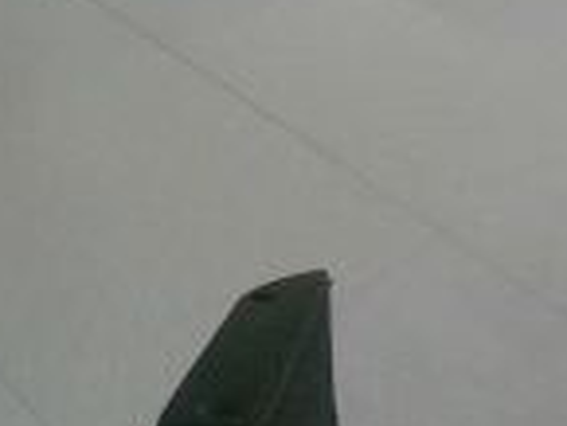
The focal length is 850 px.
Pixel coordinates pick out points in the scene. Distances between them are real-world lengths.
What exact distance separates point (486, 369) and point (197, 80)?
4.96 inches

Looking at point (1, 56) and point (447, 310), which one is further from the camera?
point (1, 56)

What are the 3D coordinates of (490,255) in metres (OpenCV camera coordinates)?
(0.048, 0.010, 0.192)

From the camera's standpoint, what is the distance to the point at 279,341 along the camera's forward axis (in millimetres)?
87

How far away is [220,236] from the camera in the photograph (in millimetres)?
208

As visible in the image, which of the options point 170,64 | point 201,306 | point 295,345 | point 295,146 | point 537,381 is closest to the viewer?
point 295,345

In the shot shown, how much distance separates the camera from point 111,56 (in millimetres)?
267

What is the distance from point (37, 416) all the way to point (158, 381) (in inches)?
0.94

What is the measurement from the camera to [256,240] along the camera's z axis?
8.08 inches

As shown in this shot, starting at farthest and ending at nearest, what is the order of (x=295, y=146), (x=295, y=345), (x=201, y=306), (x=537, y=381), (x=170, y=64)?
(x=170, y=64) > (x=295, y=146) > (x=201, y=306) > (x=537, y=381) > (x=295, y=345)

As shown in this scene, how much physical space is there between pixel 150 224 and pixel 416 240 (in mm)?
64

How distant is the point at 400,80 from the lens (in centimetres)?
24.3

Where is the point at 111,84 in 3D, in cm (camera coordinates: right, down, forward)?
(-4.6, -3.6, 25.7)

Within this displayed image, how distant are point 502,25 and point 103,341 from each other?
150 millimetres

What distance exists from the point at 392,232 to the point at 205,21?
0.354 feet

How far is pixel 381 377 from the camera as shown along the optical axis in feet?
0.57

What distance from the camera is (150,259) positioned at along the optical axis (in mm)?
205

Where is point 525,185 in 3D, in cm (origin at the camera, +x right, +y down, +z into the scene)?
(6.0, -0.7, 20.7)

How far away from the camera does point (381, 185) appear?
21.3 cm

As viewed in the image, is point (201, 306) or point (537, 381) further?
point (201, 306)

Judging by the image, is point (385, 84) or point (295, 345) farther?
point (385, 84)

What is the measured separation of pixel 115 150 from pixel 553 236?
115 millimetres

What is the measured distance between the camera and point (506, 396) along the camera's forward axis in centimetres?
16.5
